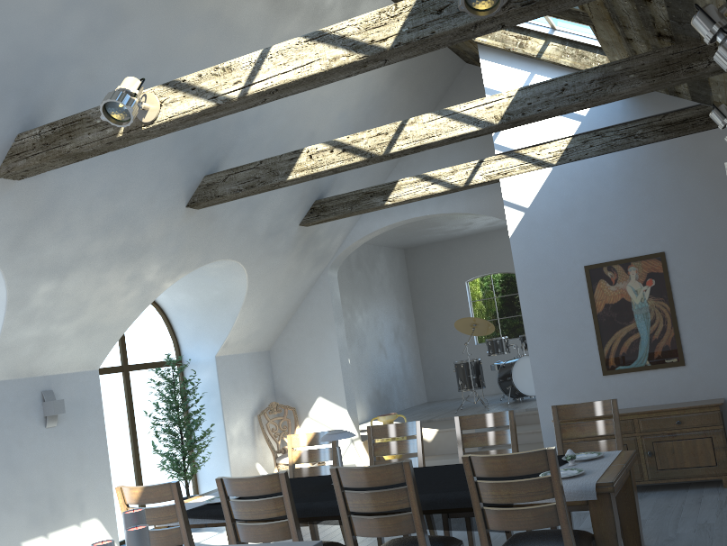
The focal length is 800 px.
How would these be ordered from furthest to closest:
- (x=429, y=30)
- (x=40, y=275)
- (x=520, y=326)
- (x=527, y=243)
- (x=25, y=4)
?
(x=520, y=326) > (x=527, y=243) > (x=40, y=275) > (x=25, y=4) > (x=429, y=30)

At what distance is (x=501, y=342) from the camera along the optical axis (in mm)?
12108

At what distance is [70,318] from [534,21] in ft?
16.6

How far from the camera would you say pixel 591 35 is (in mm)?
7370

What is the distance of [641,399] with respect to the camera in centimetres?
728

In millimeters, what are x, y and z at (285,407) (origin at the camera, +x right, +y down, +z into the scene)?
(-996, 1724, 10238)

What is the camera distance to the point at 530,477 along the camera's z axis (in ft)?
14.7

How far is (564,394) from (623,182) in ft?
6.81

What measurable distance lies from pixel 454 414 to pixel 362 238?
3308mm

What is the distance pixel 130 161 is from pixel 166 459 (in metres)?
4.21

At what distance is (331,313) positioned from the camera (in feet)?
33.3

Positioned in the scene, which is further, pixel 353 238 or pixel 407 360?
pixel 407 360

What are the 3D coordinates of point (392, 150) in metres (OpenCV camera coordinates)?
(0.23, -0.97, 6.29)

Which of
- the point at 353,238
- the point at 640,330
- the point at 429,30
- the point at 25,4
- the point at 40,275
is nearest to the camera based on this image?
the point at 429,30

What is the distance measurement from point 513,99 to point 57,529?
5.29m

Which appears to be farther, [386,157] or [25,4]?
[386,157]

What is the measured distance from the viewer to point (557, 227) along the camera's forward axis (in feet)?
25.1

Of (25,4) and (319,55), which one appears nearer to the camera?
(319,55)

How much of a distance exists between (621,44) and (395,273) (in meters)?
8.97

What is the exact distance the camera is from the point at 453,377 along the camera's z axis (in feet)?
48.7

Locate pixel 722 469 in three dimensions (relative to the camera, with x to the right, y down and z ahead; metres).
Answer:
(3.04, 1.66, 6.65)

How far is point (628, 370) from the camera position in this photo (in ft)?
24.0

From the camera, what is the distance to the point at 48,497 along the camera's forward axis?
7008 mm
